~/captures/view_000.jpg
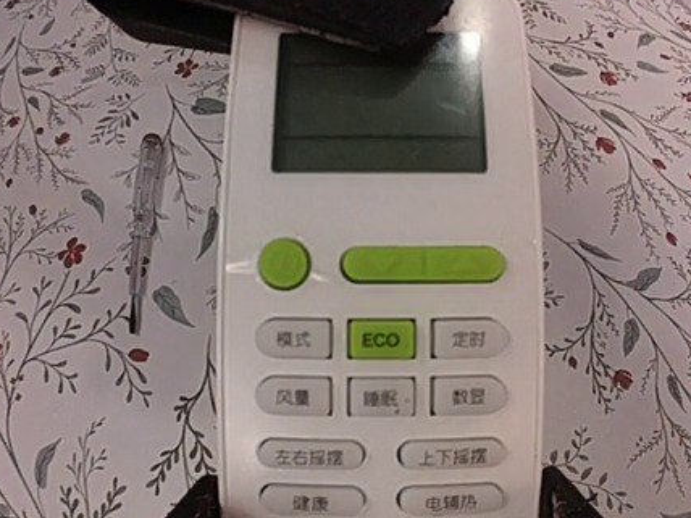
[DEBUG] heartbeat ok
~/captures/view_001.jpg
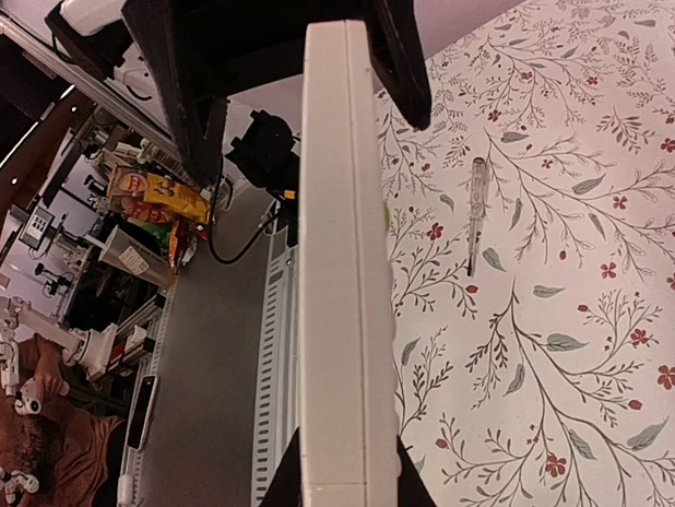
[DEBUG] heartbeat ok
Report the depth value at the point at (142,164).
1178 mm
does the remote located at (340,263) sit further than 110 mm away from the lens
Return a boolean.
false
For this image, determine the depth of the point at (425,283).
347 mm
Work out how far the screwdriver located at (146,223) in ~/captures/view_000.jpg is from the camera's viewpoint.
312 mm
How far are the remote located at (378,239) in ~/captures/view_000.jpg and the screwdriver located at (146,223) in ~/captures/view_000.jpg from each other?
257 mm
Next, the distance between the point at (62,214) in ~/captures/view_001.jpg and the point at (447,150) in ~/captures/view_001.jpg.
3794 mm
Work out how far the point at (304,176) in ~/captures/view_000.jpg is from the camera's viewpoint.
89 mm
